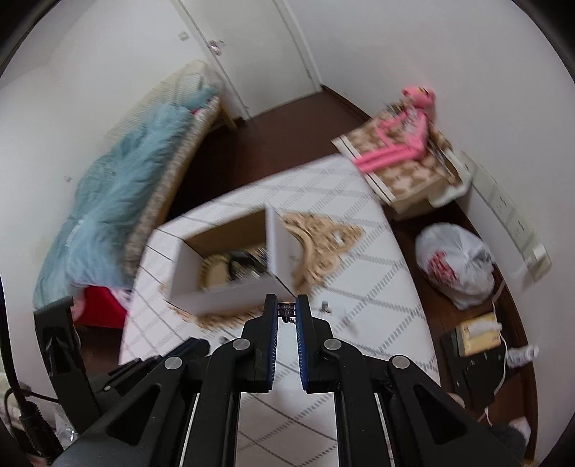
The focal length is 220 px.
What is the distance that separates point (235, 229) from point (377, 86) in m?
1.087

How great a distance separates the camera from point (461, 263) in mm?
447

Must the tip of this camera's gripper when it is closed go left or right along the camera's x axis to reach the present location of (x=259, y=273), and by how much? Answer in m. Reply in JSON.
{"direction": "left", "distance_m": 0.042}

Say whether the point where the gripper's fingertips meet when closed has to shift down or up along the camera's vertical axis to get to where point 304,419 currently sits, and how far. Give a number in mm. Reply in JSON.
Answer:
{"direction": "down", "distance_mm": 166}

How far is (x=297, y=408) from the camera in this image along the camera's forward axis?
20.8 centimetres

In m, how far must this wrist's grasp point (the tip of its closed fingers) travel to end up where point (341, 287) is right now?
0.168

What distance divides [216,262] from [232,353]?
0.337 metres

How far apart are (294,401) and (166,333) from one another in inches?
10.41

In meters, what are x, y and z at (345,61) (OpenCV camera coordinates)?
(0.385, -1.181, 1.029)

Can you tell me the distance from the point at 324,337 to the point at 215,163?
1.933 m

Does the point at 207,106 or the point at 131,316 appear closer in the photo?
the point at 131,316

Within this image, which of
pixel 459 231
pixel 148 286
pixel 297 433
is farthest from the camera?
pixel 459 231

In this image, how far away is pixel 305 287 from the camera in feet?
0.987

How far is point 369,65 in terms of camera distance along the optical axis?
2.578 ft

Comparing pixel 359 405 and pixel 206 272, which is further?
pixel 206 272

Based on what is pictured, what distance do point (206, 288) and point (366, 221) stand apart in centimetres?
28.8

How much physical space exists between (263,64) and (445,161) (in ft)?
6.826

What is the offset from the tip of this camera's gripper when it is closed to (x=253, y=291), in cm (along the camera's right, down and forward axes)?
(-4.2, 2.3, 14.3)

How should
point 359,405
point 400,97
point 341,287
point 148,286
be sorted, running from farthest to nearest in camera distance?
point 400,97, point 148,286, point 341,287, point 359,405

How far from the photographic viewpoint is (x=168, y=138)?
934mm

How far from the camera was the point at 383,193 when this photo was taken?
637 millimetres

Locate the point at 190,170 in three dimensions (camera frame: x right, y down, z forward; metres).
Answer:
(-0.917, -0.704, 1.910)

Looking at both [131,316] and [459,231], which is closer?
[131,316]

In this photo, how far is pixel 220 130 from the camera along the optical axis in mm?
2246

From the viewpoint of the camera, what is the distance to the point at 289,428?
194 mm

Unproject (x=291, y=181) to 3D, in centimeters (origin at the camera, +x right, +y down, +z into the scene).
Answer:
(1.1, -13.1, 45.0)

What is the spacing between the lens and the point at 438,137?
22.07 inches
